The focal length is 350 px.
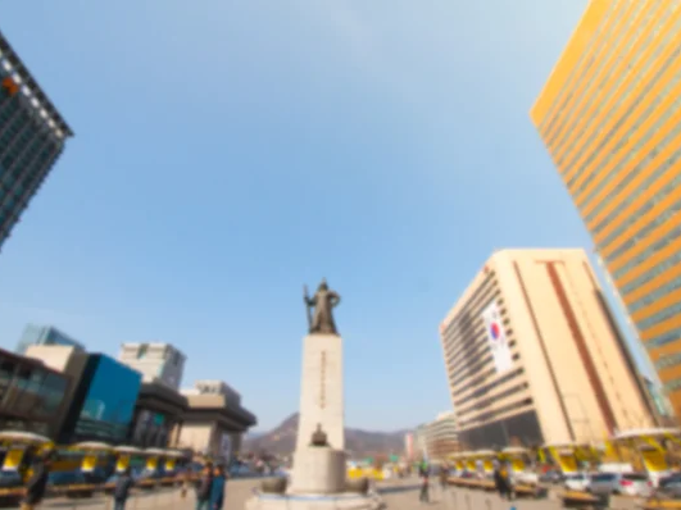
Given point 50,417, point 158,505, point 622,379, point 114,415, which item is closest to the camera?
point 158,505

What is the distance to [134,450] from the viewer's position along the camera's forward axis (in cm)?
3074

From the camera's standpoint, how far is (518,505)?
53.4 feet

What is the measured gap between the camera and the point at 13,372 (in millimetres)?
37448

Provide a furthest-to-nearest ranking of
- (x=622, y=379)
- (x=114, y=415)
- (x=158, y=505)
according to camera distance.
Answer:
(x=622, y=379) → (x=114, y=415) → (x=158, y=505)

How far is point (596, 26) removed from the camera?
5766 centimetres

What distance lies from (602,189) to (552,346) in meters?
29.5

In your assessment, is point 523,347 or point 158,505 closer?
point 158,505

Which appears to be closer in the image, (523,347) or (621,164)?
(621,164)

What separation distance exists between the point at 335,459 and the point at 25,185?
70.3 metres

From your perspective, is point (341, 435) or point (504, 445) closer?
point (341, 435)

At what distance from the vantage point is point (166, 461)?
4759cm

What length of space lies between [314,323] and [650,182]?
180ft

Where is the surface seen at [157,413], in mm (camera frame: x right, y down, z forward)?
(-34372, 29585, 63755)

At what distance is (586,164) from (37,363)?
3381 inches

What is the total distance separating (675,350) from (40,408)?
3136 inches

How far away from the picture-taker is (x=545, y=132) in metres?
72.8

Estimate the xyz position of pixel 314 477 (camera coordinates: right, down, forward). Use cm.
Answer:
(-106, 891, 1395)

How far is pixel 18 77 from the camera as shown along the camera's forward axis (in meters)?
57.9

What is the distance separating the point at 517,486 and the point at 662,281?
44.1 meters

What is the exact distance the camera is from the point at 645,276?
169ft

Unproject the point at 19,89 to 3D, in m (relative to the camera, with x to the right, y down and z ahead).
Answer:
(-53.95, -27.86, 56.36)

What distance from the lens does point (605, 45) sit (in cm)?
5597
